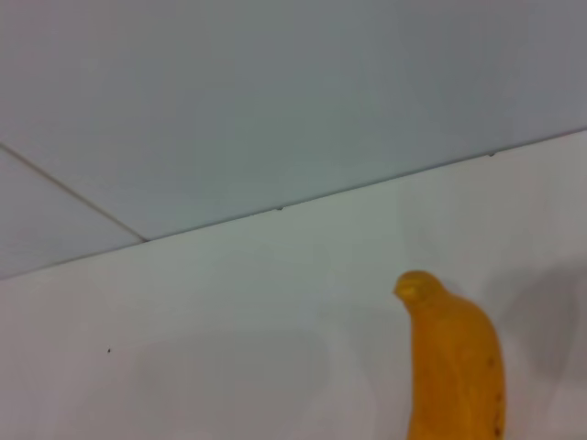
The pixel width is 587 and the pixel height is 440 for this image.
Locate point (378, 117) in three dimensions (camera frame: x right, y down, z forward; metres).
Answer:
(0.041, -0.055, 0.290)

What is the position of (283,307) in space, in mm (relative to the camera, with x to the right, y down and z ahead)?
(-10, 51, 332)

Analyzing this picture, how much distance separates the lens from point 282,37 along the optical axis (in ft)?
0.80

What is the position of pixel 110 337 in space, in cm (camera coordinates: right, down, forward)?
(-13.1, 8.0, 38.7)

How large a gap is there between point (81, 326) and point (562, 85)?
34.6cm

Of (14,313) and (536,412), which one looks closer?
(536,412)

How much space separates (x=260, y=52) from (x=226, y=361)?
182 millimetres

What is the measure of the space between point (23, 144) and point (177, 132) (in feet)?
0.29

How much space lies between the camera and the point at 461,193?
0.31 m

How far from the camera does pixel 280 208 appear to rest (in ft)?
1.21

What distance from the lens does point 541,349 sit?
0.26 meters

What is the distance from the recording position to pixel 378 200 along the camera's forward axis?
335 millimetres

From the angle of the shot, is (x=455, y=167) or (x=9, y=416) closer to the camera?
(x=455, y=167)

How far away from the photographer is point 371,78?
0.869 feet

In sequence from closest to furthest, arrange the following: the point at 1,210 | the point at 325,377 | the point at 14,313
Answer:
the point at 325,377
the point at 1,210
the point at 14,313

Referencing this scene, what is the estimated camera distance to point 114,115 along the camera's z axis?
292 mm

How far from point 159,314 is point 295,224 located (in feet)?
0.37

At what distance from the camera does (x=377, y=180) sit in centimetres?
33.9

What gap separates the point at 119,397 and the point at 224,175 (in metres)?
0.16

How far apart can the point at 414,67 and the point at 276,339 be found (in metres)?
0.17

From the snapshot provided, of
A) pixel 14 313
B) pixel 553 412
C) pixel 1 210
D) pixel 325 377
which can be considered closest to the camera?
pixel 553 412

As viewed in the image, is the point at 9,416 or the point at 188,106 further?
the point at 9,416

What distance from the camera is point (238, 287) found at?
0.35 meters
